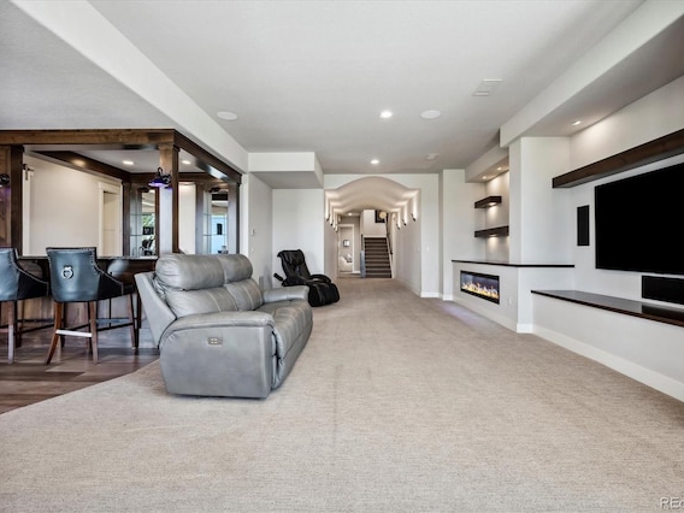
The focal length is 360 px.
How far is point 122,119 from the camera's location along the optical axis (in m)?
3.91

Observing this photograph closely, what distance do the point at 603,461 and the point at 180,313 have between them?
2.66 meters

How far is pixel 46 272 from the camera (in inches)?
164

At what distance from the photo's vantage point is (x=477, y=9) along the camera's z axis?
8.32ft

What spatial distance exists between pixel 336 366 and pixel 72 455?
6.11ft

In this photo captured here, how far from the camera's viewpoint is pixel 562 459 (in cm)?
172

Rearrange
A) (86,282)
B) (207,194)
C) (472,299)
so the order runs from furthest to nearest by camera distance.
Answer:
(207,194) > (472,299) > (86,282)

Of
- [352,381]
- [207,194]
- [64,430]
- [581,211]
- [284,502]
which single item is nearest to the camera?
[284,502]

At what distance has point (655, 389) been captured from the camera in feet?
8.50

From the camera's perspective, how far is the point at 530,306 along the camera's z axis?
4.49 meters

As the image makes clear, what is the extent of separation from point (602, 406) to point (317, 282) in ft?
17.1

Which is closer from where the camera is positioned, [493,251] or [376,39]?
[376,39]

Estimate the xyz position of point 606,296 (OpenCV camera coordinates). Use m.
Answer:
(2.80, 0.43, 3.75)

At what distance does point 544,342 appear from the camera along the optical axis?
3.99m

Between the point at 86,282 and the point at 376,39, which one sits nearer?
the point at 376,39

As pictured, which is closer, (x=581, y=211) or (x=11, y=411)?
(x=11, y=411)

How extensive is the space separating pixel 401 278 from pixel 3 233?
946 cm

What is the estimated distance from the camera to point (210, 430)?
207 cm

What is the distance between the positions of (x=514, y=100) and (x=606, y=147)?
3.65 feet

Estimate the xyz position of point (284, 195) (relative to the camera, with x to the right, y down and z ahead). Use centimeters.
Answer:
(-129, -138, 828)

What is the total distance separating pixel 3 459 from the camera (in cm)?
181

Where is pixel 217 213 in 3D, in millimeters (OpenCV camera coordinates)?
(-3386, -1168, 10001)

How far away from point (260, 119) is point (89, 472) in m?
4.19
